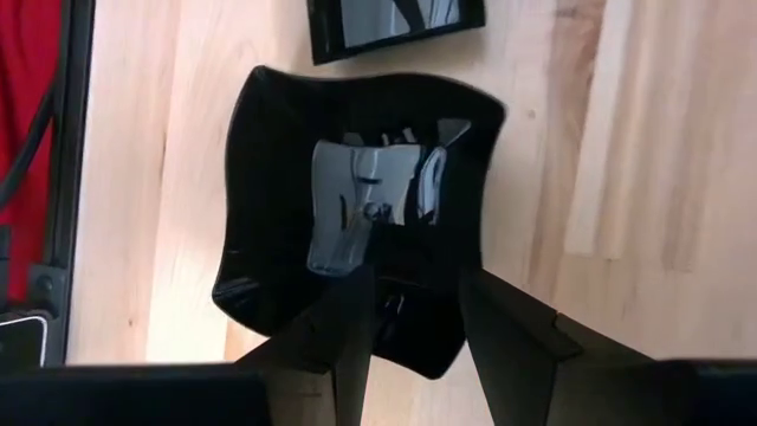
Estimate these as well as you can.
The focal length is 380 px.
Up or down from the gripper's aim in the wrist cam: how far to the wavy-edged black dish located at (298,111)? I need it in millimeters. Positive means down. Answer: -42
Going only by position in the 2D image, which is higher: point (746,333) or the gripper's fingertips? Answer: the gripper's fingertips
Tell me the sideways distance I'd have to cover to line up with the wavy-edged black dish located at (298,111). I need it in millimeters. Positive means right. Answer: -41
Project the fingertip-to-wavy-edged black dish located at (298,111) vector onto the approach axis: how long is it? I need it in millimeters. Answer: 40
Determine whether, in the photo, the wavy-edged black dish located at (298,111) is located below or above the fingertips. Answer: above
